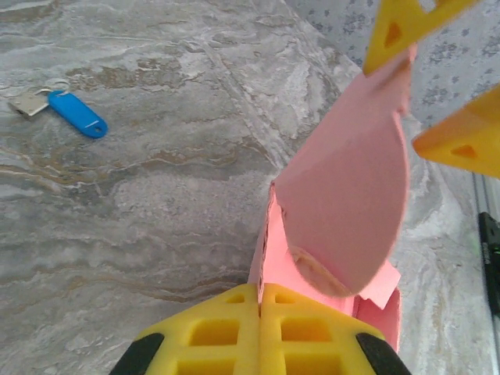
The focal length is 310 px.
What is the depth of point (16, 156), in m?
0.203
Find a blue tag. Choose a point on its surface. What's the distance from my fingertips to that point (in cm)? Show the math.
Where the fingertips would meet: at (258, 303), depth ≈ 9.3 cm
Blue tag: at (66, 105), depth ≈ 23.5 cm
Forward = object depth - fingertip depth = 23.5 - 9.3 = 14.2 cm
Right of the fingertips ≈ -14.6 cm
Down from the fingertips ≈ -9.9 cm
Straight-line distance = √(forward² + right² + down²) = √(14.2² + (-14.6)² + (-9.9)²) = 22.6 cm
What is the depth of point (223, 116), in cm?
32.9
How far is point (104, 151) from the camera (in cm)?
23.7
